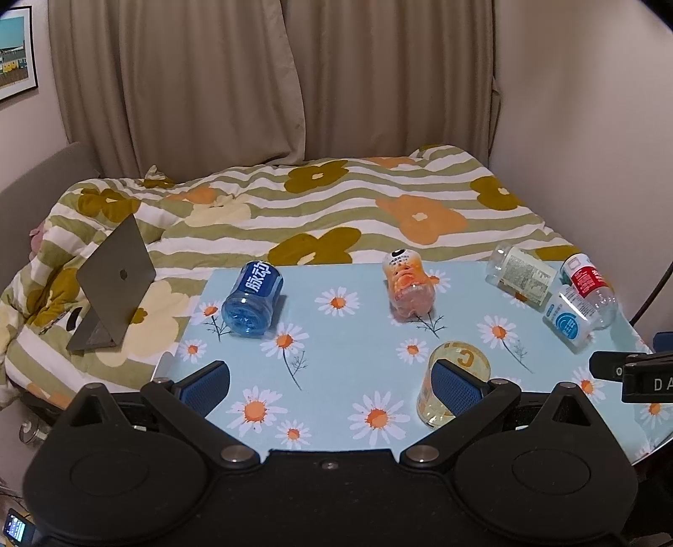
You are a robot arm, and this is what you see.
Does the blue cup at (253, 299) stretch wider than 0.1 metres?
No.

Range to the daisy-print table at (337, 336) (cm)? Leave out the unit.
40.0

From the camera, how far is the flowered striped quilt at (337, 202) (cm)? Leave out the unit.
100.5

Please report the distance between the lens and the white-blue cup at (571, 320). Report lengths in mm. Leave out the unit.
332

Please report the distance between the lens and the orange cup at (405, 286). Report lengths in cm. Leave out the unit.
38.5

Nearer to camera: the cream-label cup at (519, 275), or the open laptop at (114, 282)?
cream-label cup

